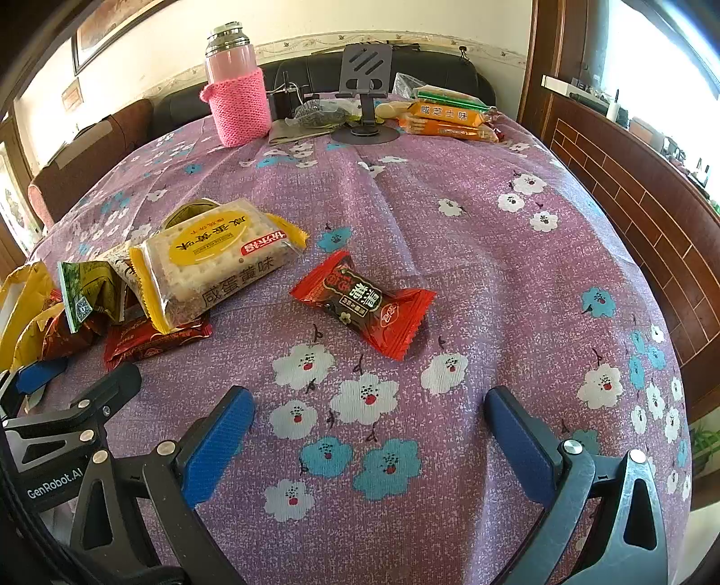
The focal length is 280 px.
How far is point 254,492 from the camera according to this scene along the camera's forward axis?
0.286ft

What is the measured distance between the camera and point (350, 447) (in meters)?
0.099

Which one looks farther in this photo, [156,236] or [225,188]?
[225,188]

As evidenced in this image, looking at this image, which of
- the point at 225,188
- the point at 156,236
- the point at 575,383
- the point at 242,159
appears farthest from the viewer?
the point at 242,159

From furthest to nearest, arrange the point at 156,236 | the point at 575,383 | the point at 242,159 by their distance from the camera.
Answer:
the point at 242,159, the point at 156,236, the point at 575,383

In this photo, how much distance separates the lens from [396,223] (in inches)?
6.76

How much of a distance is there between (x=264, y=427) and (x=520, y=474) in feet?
0.328

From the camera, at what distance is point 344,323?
0.423 ft

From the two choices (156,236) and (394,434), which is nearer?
(394,434)

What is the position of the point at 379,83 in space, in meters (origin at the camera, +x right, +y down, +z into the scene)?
(0.014, -0.256, 0.236)

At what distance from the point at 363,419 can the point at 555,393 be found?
87mm

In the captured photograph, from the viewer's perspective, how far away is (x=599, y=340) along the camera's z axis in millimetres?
106

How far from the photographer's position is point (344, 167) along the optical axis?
219 mm

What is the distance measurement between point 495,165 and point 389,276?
0.155 meters

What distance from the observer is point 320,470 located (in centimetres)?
9.4

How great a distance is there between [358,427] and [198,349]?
3.63 inches

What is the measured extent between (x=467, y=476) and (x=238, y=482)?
3.61 inches

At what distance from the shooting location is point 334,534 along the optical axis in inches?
3.06

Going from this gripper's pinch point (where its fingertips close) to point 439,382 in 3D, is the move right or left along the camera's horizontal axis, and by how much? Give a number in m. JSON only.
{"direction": "right", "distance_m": 0.029}

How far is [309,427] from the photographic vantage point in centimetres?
10.5

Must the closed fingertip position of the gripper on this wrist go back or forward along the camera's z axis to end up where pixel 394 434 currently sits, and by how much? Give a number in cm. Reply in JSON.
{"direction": "back", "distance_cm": 2.9}

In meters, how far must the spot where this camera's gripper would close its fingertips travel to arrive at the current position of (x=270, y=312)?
0.063

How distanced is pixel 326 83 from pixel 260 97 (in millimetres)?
1067

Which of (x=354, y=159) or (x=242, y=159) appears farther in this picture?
(x=242, y=159)

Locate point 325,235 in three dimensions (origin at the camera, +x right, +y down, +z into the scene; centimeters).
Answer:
(-2.6, -4.7, 17.0)

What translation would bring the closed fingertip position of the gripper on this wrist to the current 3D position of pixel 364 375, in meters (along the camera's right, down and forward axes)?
(-0.002, -0.008, -0.012)

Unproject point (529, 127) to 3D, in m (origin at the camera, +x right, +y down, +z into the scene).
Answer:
(0.816, -0.916, 0.988)
